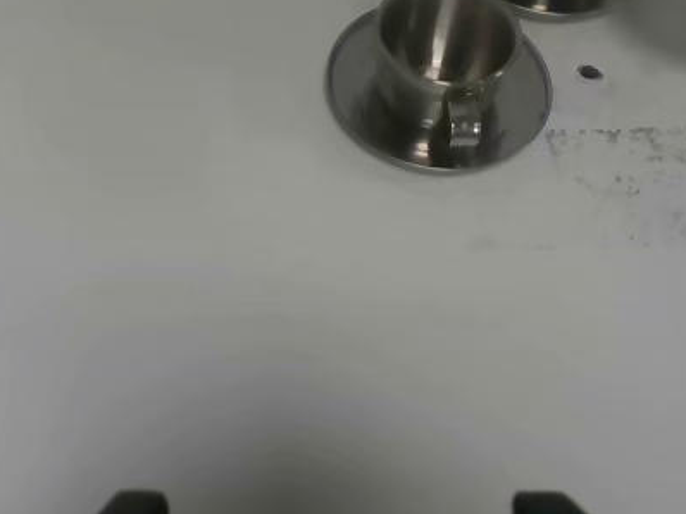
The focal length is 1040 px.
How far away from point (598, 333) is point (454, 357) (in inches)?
2.18

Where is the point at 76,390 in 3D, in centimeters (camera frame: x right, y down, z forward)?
(-9.1, 4.6, 35.7)

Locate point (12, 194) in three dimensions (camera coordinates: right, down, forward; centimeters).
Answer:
(-12.6, -2.4, 39.9)

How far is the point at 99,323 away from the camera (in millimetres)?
371

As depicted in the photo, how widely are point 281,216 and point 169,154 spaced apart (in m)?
0.053

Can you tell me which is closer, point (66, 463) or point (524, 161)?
point (66, 463)

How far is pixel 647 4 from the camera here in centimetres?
48.3

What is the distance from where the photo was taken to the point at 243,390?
36.1 cm

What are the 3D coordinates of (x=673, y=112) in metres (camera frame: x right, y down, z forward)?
(0.139, -0.061, 0.448)

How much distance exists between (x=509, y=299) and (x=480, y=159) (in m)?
0.058

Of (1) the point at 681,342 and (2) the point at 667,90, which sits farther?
(2) the point at 667,90

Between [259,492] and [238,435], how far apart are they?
0.070 feet

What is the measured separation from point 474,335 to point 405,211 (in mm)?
59

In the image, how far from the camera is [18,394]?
1.163ft

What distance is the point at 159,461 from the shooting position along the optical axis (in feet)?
1.132

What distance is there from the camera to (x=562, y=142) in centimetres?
43.4

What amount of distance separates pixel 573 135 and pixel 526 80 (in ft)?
0.098

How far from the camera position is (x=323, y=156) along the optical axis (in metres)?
0.421

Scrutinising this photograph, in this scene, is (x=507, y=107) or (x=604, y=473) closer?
(x=604, y=473)

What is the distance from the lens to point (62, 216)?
15.55 inches

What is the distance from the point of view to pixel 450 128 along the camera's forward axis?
401 mm
